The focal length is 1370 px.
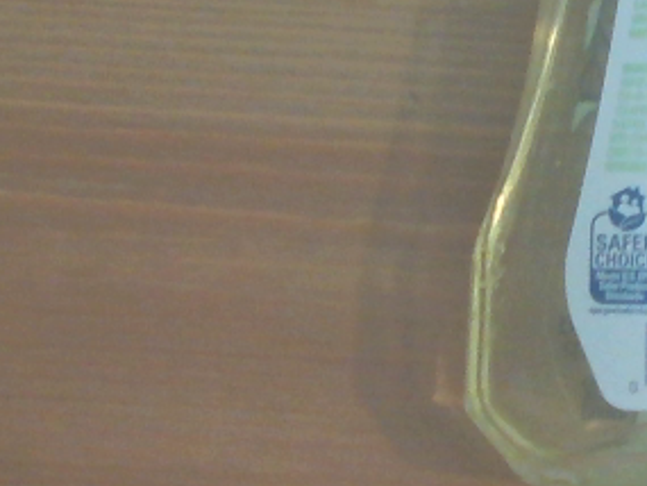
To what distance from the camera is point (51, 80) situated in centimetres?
25.6

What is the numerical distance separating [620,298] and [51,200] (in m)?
0.105

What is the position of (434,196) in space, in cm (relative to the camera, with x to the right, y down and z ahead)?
(2.0, -0.9, 25.1)

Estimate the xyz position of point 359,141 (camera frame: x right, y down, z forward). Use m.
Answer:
(0.007, -0.019, 0.253)

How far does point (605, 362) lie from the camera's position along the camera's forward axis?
0.697ft

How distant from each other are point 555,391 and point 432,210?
47 millimetres

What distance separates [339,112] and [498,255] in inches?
1.70

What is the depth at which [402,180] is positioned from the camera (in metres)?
0.252

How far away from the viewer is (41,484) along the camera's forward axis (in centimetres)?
24.2

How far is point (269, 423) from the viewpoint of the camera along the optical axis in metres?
0.243

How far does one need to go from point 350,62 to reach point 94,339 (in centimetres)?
6.9

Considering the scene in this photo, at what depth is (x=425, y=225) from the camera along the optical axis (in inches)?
9.84

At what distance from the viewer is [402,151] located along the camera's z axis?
0.253 m

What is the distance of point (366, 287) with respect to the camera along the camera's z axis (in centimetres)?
24.8

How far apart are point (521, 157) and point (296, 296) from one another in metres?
0.048

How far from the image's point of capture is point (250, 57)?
0.256 metres

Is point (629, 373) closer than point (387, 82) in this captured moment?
Yes

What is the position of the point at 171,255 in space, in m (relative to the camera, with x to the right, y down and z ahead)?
(-0.028, 0.002, 0.250)

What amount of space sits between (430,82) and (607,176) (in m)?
0.047
